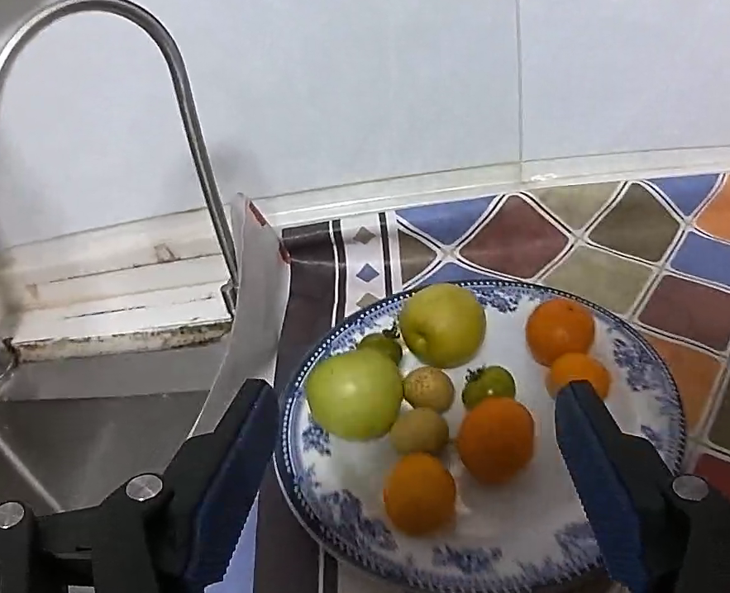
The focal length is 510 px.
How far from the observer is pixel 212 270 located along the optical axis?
0.421 meters

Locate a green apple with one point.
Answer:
(355, 396)

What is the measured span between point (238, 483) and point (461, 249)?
328 mm

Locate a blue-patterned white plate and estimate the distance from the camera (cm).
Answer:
[506, 566], 18.9 cm

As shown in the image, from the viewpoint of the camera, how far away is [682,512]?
6.5 cm

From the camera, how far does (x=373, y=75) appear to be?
0.347 m

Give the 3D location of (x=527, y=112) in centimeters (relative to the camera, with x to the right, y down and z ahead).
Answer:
(12.6, -14.4, 36.7)

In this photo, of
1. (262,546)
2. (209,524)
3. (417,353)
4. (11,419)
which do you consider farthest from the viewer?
(11,419)

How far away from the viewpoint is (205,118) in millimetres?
360

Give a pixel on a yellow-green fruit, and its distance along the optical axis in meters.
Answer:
[444,324], 0.278 meters

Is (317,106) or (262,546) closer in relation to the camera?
(262,546)

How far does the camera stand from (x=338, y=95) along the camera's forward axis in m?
0.356

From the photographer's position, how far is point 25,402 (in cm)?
35.6

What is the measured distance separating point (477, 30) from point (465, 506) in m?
0.314

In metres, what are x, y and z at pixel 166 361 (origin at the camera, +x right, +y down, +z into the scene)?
(-0.155, 0.052, 0.375)

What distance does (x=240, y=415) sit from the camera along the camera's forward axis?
103mm

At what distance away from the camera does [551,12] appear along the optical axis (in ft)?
1.043

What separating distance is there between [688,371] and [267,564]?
0.261m

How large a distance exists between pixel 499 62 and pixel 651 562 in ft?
1.182

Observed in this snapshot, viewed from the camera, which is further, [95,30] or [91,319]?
[91,319]
